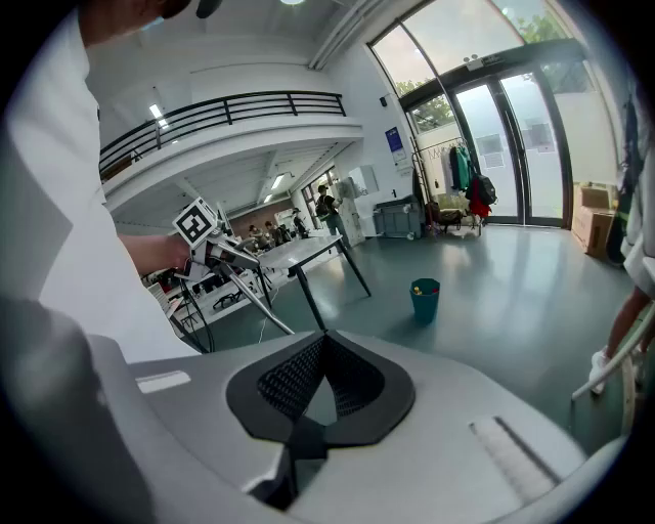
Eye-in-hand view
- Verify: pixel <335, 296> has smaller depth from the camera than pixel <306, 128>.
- yes
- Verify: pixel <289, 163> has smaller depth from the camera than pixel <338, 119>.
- no
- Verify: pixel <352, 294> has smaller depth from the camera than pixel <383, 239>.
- yes
